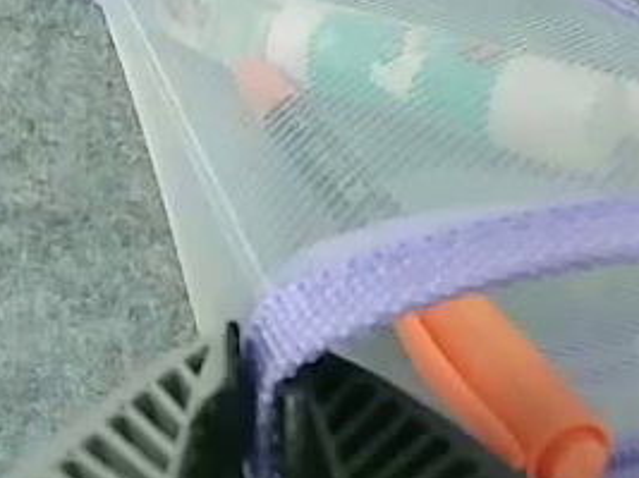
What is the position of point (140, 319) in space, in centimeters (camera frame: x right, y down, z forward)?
(-4.7, 2.1, 28.6)

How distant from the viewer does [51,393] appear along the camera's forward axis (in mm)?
279

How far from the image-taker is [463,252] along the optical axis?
5.04 inches

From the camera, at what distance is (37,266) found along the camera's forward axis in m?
0.282

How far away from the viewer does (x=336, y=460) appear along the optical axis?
110 mm

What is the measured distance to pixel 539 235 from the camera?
13.0 cm

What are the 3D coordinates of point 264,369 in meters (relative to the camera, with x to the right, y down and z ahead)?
(-0.006, 0.015, 0.128)

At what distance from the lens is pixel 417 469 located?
0.352 ft

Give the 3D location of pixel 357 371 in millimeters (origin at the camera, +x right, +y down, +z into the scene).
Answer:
(4, 15, 126)

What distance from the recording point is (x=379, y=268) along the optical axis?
0.415 feet

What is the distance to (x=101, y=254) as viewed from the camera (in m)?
0.286

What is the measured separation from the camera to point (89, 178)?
0.288 m

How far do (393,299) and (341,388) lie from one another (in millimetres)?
12
